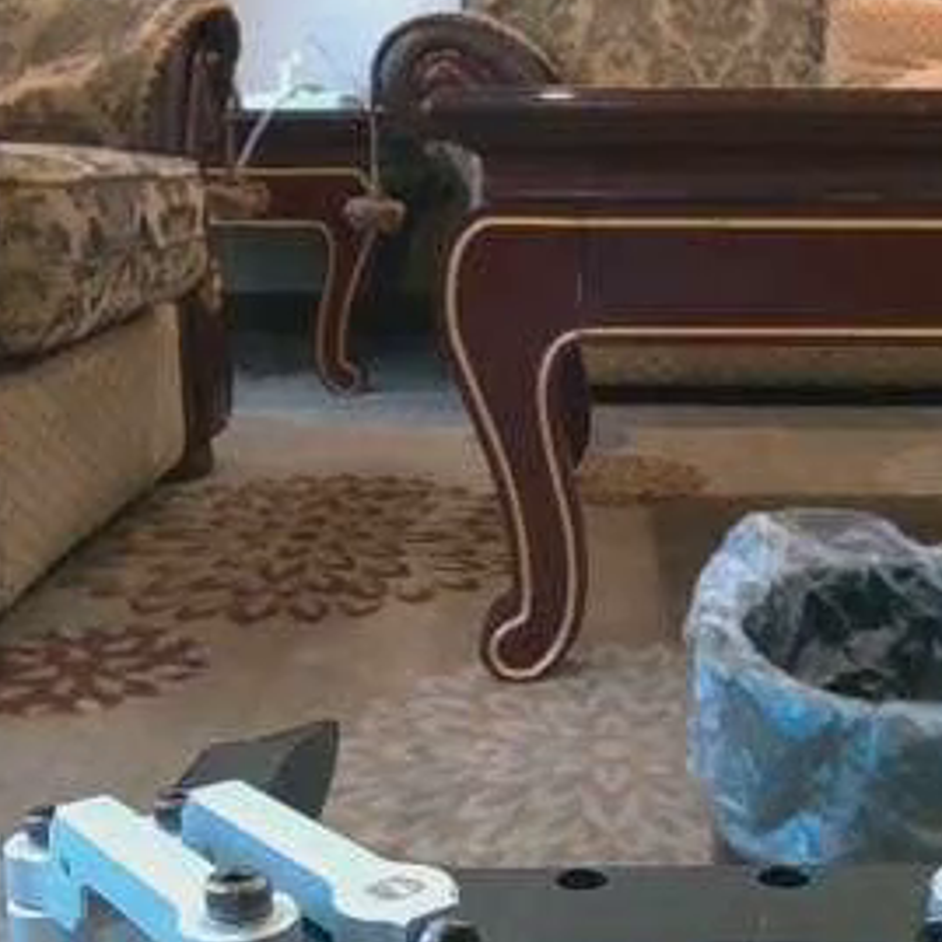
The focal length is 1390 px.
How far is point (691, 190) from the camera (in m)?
1.139
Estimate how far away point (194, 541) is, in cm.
165.2
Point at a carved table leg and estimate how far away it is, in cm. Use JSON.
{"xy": [509, 288], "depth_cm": 116.2}
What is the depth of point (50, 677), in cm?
124.3
